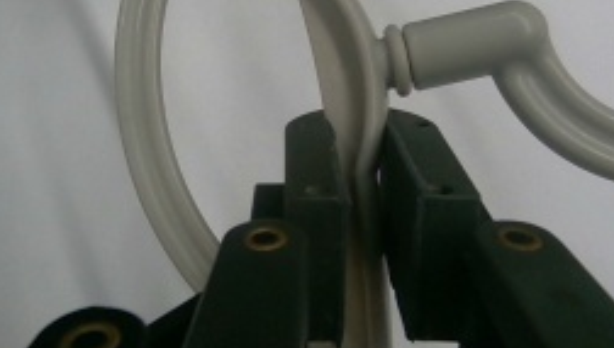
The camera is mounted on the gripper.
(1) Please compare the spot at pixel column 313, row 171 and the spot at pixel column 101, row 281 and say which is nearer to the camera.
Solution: the spot at pixel column 313, row 171
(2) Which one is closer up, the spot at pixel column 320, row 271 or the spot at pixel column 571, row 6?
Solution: the spot at pixel column 320, row 271
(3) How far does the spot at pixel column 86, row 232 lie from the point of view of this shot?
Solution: 22.3 centimetres
